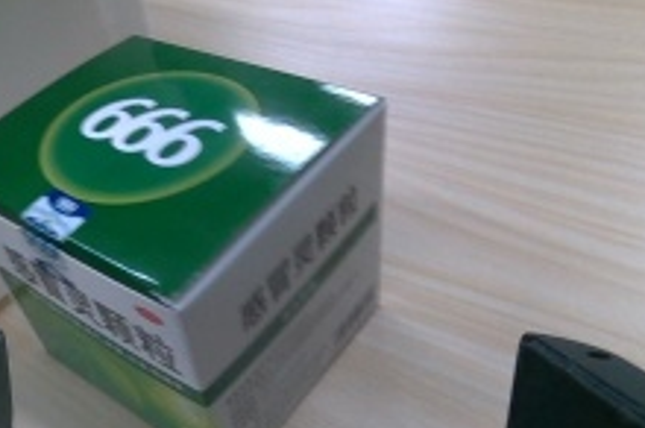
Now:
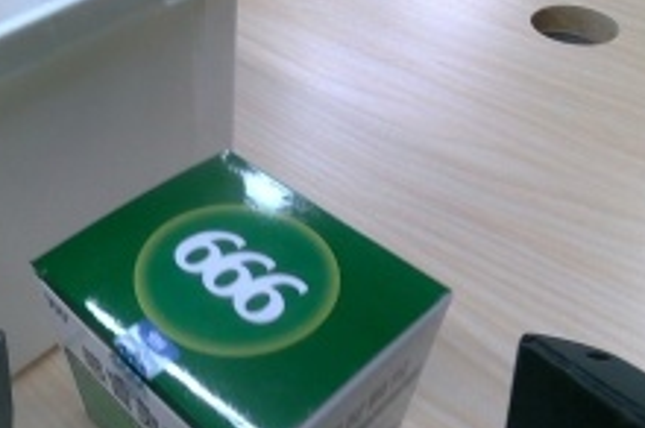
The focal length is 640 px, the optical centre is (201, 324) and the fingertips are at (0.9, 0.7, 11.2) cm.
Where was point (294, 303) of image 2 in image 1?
[212, 141]
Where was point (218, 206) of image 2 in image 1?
[125, 79]
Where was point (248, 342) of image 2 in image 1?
[164, 184]
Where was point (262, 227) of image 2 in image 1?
[172, 86]
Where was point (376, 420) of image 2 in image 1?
[338, 271]
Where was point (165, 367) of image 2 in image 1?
[77, 226]
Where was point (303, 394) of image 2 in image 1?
[228, 217]
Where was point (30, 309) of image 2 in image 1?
out of view
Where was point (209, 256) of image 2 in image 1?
[118, 121]
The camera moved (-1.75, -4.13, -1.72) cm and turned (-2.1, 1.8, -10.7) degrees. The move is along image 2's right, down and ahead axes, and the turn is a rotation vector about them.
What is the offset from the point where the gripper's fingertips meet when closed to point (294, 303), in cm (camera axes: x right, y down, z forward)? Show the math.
Match in image 1: (212, 141)
Lens distortion: small
Corrected for the turn = (212, 141) rotated by (2.1, -1.8, 10.7) degrees = (228, 119)
Parallax in y = 119 - 303 = -184 px
Pixels from centre = 119 - 324 = -205 px
Depth = (focal length * move down - pixels from centre * move ahead) / parallax = (640 * (-4.13) - (-205) * (-1.72)) / (-184) = (-2643.2 - 352.6) / (-184) = -2995.8 / (-184) = 16.3 cm
Right of the camera = (x - centre x) * depth / focal length = (294 - 201) * 16.3 / 640 = 2.4 cm
Down from the camera = (y - centre y) * depth / focal length = (303 - 324) * 16.3 / 640 = -0.5 cm
Offset = (right, down, depth) - fingertips = (2.4, -0.5, 16.3) - (0.9, 0.7, 11.2) = (1.5, -1.2, 5.1) cm
Between the fingers? no
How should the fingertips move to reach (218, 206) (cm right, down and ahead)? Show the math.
Match in image 1: (125, 79)
Lens distortion: small
Corrected for the turn = (125, 79) rotated by (2.1, -1.8, 10.7) degrees = (153, 39)
Parallax in y = 39 - 206 = -167 px
Pixels from centre = 39 - 324 = -285 px
Depth = (focal length * move down - pixels from centre * move ahead) / parallax = (640 * (-4.13) - (-285) * (-1.72)) / (-167) = (-2643.2 - 490.2) / (-167) = -3133.4 / (-167) = 18.8 cm
Right of the camera = (x - centre x) * depth / focal length = (218 - 201) * 18.8 / 640 = 0.5 cm
Down from the camera = (y - centre y) * depth / focal length = (206 - 324) * 18.8 / 640 = -3.5 cm
Offset = (right, down, depth) - fingertips = (0.5, -3.5, 18.8) - (0.9, 0.7, 11.2) = (-0.4, -4.2, 7.6) cm
Between the fingers? no
